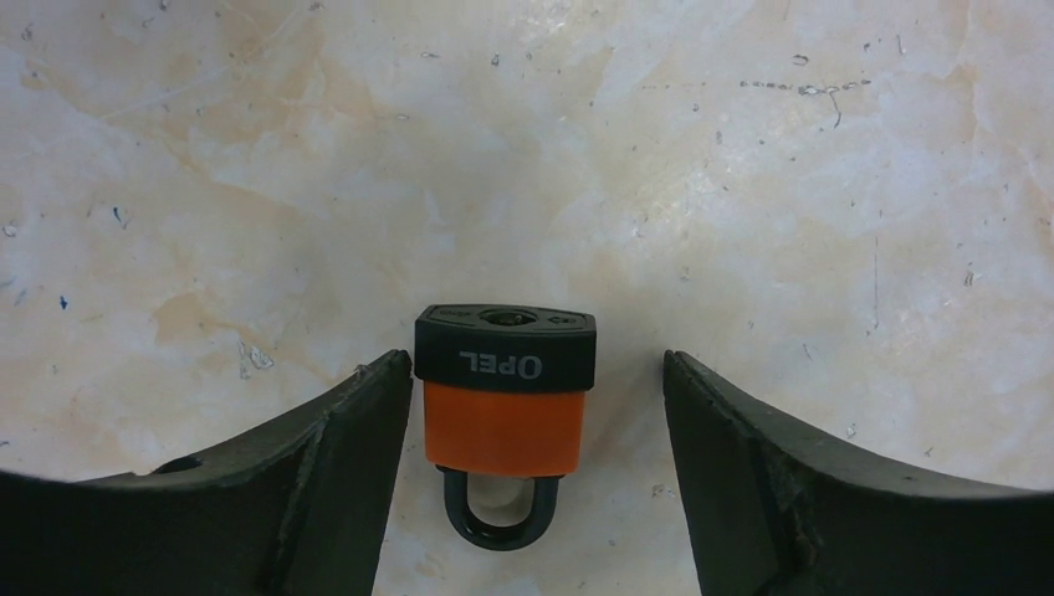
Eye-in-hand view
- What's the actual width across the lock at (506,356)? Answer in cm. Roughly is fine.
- 4 cm.
